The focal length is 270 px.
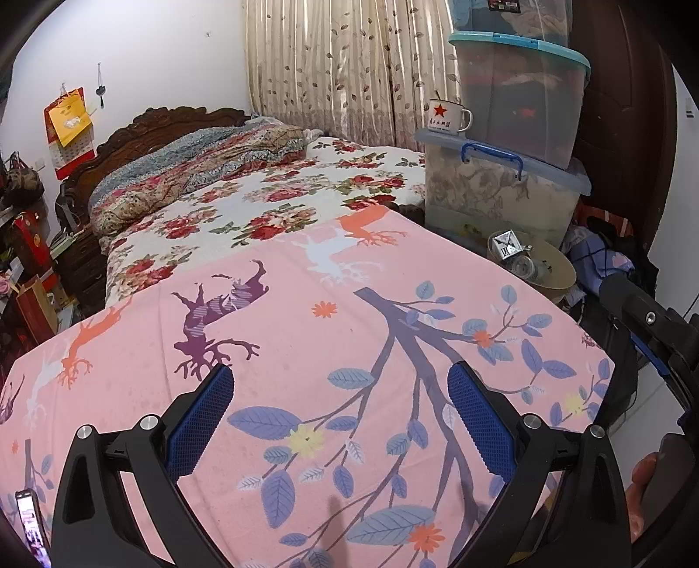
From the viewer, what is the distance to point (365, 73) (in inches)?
44.52

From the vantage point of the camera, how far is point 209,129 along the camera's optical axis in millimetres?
1651

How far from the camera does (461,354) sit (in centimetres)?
28.0

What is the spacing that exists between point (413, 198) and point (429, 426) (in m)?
0.785

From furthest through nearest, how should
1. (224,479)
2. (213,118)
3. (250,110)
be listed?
(250,110), (213,118), (224,479)

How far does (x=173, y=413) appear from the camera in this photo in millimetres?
69

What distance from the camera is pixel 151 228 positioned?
2.868 feet

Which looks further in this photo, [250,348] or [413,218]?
[413,218]

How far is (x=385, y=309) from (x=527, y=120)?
57.9 cm

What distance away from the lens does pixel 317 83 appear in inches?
53.06

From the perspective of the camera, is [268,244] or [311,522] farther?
[268,244]

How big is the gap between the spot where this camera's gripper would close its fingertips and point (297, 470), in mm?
137

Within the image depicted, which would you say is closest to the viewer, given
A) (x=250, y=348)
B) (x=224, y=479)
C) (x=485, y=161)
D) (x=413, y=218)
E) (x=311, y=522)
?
(x=311, y=522)

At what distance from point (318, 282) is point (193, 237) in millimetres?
574

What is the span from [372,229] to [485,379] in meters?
0.375

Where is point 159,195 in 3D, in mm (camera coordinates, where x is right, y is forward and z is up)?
(-914, 1045, 493)

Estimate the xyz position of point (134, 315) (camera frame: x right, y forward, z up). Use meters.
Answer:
(-0.364, 0.364, -0.037)

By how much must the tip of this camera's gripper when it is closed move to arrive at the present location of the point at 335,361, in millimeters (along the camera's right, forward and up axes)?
(-8, 154, -38)

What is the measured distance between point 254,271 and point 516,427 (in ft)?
1.438

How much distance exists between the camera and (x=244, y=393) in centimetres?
25.4

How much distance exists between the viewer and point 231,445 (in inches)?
8.17

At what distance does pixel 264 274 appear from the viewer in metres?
0.430

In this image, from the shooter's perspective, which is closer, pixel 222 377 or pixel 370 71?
pixel 222 377

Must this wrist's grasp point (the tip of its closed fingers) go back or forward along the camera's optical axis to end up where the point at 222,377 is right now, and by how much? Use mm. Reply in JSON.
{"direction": "back", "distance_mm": 36}

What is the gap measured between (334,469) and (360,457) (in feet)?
0.081

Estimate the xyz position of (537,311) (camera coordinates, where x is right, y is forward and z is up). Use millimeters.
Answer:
(285, 319, -26)

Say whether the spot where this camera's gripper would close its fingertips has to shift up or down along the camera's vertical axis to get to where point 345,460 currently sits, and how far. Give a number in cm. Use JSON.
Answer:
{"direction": "down", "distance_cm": 10.8}
